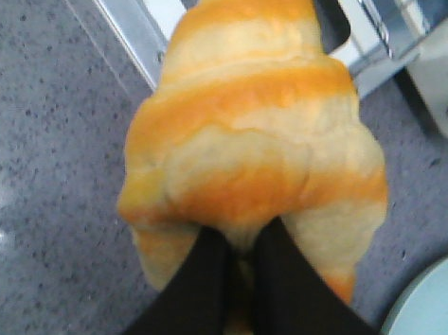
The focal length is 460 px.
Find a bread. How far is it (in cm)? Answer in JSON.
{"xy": [248, 136], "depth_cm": 10.5}
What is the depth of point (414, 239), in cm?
34.9
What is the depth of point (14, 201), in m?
0.246
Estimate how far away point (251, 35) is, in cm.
11.6
